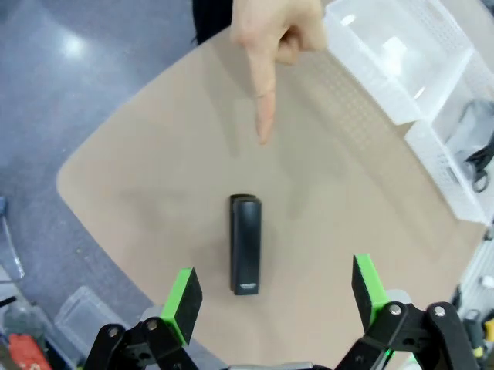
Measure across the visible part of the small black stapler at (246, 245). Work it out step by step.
Actual span ≈ 3.4 cm
Opposite edges: (230, 245), (260, 245)
Span in the image = 260 - 230 = 30 px
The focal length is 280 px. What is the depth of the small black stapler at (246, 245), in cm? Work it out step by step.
Depth = focal length × actual span / span in the image = 280 × 3.4 / 30 = 31.7 cm
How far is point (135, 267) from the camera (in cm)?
31.7
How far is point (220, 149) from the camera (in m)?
0.347
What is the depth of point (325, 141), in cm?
37.1
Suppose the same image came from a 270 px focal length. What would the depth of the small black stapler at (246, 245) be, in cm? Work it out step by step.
Depth = focal length × actual span / span in the image = 270 × 3.4 / 30 = 30.6 cm
